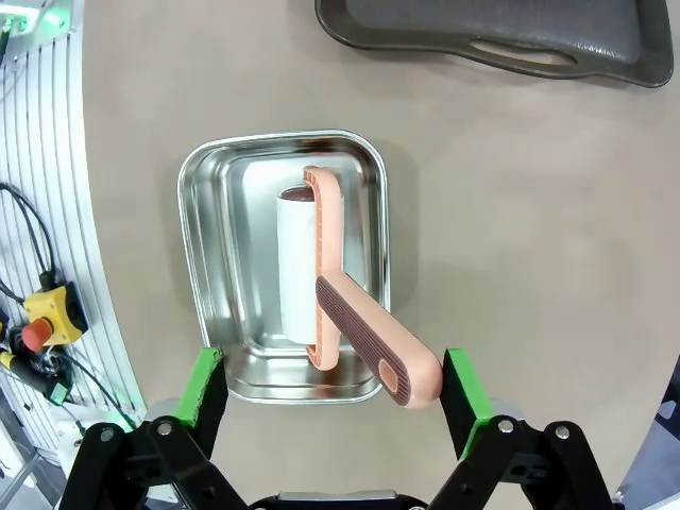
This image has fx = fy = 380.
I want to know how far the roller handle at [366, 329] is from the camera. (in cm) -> 16.2
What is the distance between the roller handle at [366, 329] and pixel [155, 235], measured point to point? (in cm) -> 21.1
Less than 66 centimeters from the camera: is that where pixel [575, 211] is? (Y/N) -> Y
